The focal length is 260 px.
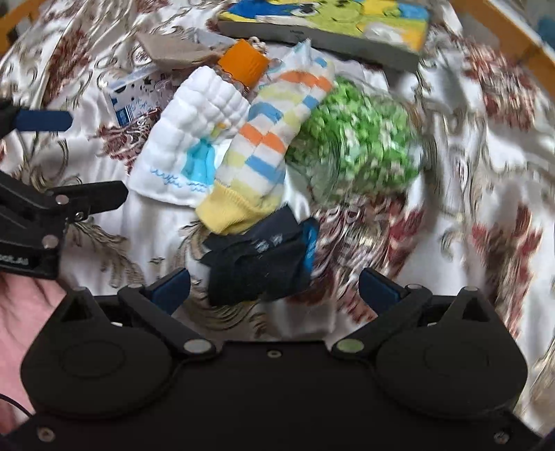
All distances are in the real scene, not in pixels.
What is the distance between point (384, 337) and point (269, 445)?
4.4 cm

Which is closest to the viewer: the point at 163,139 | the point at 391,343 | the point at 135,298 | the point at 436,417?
the point at 436,417

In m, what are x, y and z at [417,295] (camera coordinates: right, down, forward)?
(0.051, 0.024, 0.088)

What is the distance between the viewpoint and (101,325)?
0.058 metres

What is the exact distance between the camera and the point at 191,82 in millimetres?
235

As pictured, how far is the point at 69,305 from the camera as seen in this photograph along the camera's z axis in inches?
2.73

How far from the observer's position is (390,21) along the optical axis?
0.369 meters

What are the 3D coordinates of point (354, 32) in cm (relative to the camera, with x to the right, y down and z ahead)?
(13.7, -38.1, 37.5)

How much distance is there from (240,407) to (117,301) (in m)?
0.069

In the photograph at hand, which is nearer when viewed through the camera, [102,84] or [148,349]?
[148,349]

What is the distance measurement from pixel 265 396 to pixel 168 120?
26.9cm

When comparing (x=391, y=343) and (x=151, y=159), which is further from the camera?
(x=151, y=159)

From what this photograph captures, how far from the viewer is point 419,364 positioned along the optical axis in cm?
5.0

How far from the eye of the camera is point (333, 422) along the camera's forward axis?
0.128 feet

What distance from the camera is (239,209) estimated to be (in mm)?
238

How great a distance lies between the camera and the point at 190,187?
0.259 m

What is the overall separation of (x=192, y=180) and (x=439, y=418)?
0.276 meters
